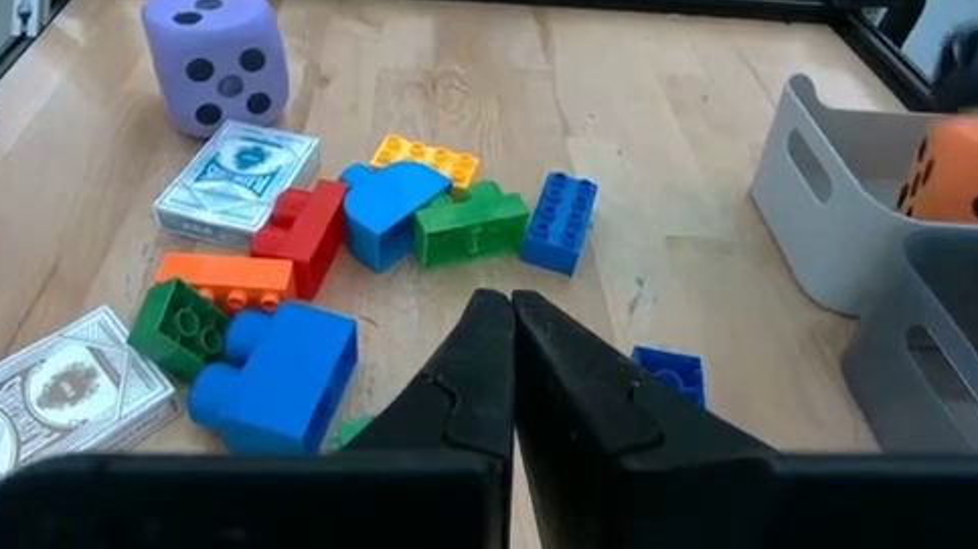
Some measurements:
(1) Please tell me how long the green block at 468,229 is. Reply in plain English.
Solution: I'd put the green block at 468,229 at 0.065 m.
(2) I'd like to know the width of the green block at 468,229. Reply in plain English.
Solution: Best guess: 0.036 m.
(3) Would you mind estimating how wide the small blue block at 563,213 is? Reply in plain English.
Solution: roughly 0.032 m
